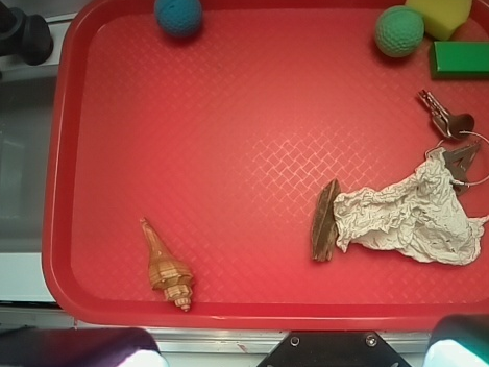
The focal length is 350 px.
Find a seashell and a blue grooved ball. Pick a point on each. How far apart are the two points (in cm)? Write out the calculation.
Seashell: at (168, 266), depth ≈ 27.7 cm
Blue grooved ball: at (178, 10), depth ≈ 29.3 cm
Difference across the image ≈ 22.2 cm
Depth difference = 29.3 − 27.7 = 1.6 cm
Total distance = √(difference across the image² + depth difference²) = √(22.2² + 1.6²) = 22.3 cm
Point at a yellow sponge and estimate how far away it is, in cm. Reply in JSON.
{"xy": [439, 10], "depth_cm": 29.3}
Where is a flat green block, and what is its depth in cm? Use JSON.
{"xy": [468, 59], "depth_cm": 29.4}
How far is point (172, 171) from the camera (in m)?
0.304
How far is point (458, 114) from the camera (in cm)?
30.1
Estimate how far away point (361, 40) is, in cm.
31.3
